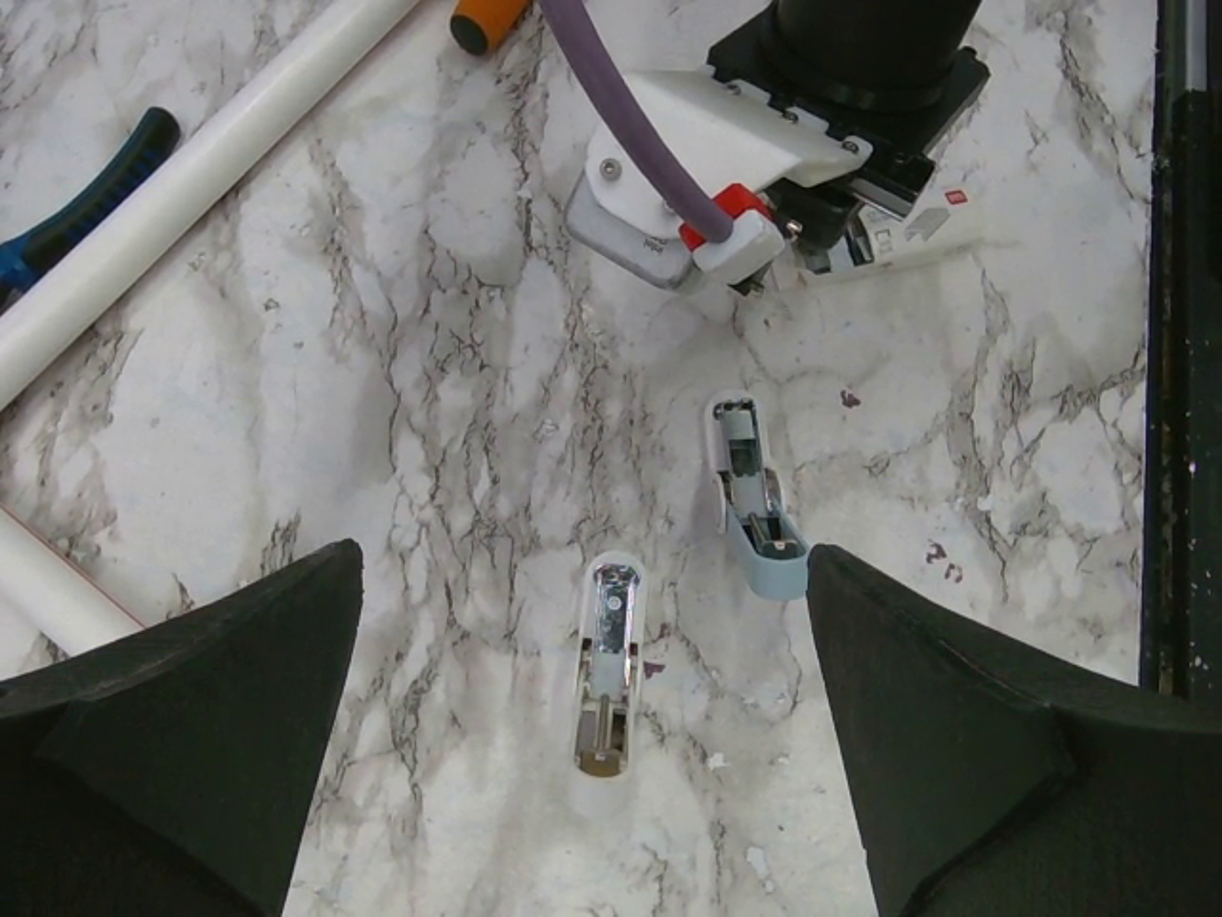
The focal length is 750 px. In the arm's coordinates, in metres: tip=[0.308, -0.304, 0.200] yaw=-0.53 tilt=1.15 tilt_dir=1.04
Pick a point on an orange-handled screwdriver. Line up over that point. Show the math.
Orange-handled screwdriver: at (485, 37)
Spot straight below the gripper: (602, 625)
Offset right in the image ≈ -0.058 m
Offset up in the image ≈ 0.287 m
Image right, in the arm's axes = (cos(yaw), sin(yaw)) = (cos(-0.53), sin(-0.53)) = (0.863, -0.506)
Image up, in the arm's axes = (-sin(yaw), cos(yaw)) = (0.506, 0.863)
Move = offset right × image right + offset up × image up = -0.058 × (0.863, -0.506) + 0.287 × (0.506, 0.863) = (0.095, 0.277) m
Goal = tip + move = (0.308, -0.304) + (0.095, 0.277) = (0.403, -0.027) m
Length of the move = √(0.095² + 0.277²) = 0.293 m
Lined up before moving (within 0.02 m)? 0.293 ≥ 0.02, so no
